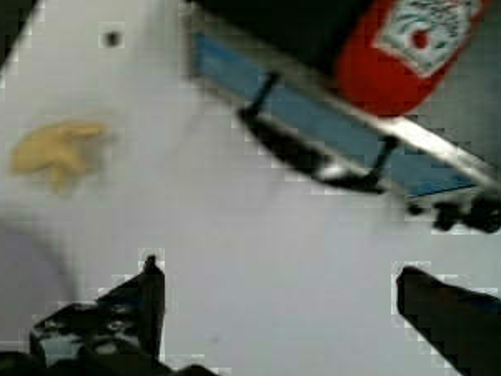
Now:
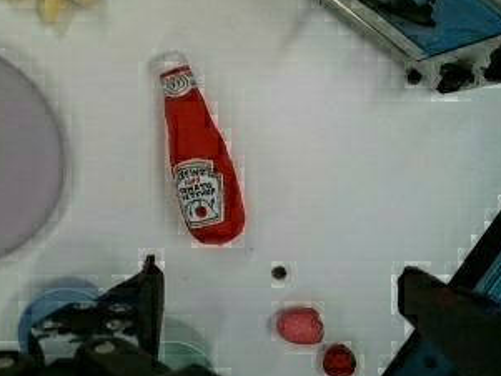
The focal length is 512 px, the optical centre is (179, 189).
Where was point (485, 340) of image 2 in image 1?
on the gripper
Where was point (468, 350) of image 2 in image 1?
on the gripper
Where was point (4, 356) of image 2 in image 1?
on the gripper
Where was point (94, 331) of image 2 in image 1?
on the gripper
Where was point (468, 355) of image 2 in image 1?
on the gripper
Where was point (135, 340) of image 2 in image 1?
on the gripper
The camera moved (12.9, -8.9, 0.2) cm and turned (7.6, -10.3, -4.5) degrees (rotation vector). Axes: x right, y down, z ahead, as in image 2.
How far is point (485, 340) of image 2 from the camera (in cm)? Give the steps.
Match in image 1: it moves with the camera, so can't triangulate
Depth ~ 12.6 cm
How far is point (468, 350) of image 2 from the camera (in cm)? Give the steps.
Match in image 1: it moves with the camera, so can't triangulate
Depth ~ 13.3 cm
